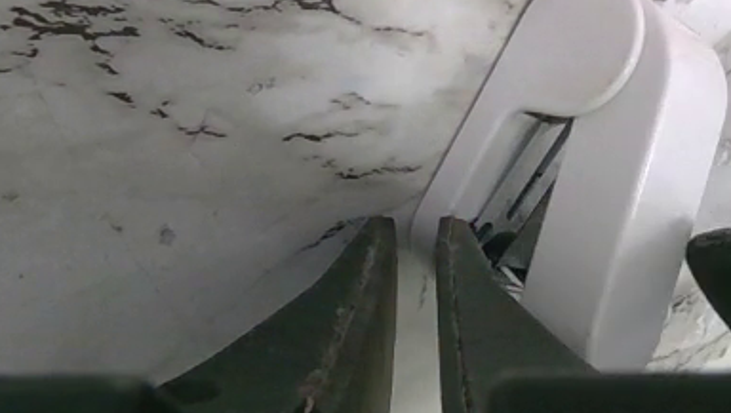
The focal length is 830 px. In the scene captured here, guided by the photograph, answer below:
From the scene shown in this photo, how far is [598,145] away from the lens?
0.128 meters

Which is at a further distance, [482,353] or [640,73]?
[640,73]

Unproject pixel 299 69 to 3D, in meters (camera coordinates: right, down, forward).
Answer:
(-0.010, -0.021, 0.126)

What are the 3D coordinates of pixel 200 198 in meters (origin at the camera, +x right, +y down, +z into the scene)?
(-0.025, -0.001, 0.129)

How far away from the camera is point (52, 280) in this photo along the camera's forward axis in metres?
0.123

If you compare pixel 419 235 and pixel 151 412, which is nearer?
pixel 151 412

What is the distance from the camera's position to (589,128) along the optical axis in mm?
129

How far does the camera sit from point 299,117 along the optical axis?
0.131 m

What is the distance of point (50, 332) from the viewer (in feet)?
0.419

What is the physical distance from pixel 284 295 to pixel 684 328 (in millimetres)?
148

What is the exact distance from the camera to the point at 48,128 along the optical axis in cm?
11.1

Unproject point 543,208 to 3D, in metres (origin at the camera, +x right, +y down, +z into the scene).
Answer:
(0.034, 0.000, 0.155)

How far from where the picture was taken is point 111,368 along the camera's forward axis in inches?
5.39

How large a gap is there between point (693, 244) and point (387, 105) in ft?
0.187

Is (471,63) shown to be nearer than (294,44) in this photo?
No

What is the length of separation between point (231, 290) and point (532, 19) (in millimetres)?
69

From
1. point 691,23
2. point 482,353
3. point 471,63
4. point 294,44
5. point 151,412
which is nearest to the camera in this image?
point 151,412

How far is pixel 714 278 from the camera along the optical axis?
0.446 ft

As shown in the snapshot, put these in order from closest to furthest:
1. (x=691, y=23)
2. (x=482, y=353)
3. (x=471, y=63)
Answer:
(x=482, y=353)
(x=471, y=63)
(x=691, y=23)

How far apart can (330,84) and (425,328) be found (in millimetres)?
66

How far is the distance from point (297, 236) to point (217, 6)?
0.147 ft

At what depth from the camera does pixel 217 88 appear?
0.121 meters

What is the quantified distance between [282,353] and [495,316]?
0.082 ft
